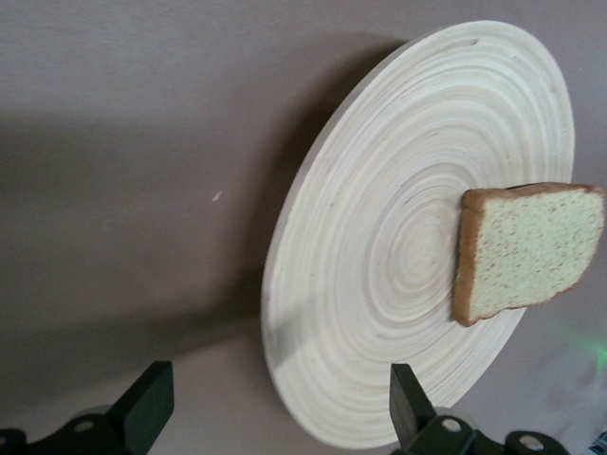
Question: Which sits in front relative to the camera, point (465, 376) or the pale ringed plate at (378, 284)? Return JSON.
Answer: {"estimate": "pale ringed plate at (378, 284)"}

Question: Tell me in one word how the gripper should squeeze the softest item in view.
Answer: Gently

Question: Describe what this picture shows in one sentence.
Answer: A slice of brown-crusted bread rests near the edge of a round, cream-coloured plate with concentric rings, on a greyish surface with two black gripper fingers in front.

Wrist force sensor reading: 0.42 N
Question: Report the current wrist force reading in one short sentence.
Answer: The wrist force sensor reads 0.42 N.

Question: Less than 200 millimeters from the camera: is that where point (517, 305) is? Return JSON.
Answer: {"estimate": false}

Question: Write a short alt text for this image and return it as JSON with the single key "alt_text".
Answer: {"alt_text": "A slice of bread on a round, pale plate with a ringed pattern, with dark gripper fingers at the bottom edge"}

